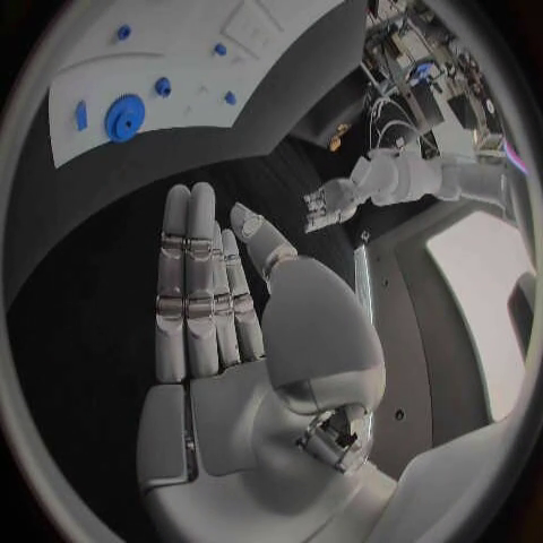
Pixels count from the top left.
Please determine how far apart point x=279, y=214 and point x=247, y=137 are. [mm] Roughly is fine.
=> ~722 mm
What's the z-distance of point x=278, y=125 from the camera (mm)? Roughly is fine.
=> About 523 mm.
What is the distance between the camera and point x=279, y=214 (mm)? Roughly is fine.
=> Point x=279, y=214 sits about 1154 mm away.
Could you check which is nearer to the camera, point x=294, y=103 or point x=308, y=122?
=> Point x=294, y=103, it seems.
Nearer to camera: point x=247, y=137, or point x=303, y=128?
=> Point x=247, y=137, I think.
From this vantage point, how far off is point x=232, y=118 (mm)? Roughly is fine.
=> About 308 mm.
